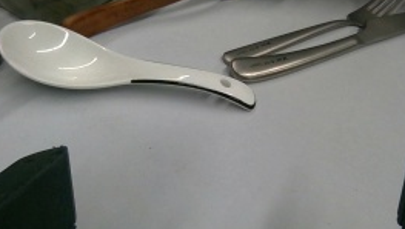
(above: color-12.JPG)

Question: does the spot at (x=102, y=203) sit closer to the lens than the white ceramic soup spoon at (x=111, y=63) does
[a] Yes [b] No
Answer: a

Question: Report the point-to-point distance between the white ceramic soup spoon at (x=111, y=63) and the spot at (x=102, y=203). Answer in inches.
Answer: 3 inches

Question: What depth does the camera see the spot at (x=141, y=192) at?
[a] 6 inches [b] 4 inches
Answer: a

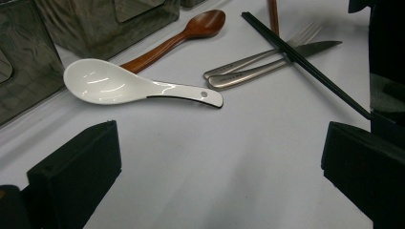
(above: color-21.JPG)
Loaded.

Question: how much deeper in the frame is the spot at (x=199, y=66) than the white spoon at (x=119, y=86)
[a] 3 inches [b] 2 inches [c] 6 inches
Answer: b

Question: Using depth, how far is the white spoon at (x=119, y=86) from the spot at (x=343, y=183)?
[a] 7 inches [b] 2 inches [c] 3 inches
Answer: a

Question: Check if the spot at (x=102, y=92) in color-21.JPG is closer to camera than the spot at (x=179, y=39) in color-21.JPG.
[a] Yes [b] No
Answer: a

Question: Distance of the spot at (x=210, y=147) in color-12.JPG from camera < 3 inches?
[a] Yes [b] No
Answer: b

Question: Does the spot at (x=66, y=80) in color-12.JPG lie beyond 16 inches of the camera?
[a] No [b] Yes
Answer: a

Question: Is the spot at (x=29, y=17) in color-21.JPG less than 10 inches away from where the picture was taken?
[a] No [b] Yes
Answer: b

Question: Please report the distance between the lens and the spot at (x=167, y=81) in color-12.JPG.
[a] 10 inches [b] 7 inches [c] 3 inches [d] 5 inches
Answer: b

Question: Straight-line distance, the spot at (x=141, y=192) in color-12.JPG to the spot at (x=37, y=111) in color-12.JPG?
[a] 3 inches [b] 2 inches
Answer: a

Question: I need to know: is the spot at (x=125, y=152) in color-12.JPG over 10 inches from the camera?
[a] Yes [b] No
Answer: b

